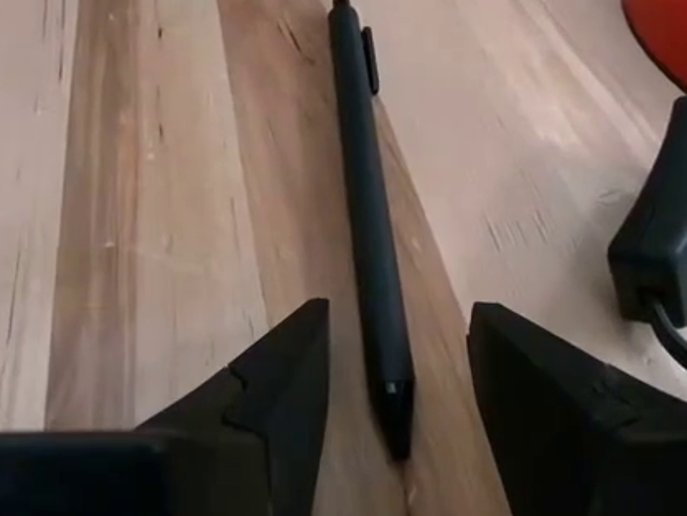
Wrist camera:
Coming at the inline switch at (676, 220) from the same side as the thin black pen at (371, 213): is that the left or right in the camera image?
Left.

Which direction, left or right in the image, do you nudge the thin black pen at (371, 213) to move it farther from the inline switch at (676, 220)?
Left.

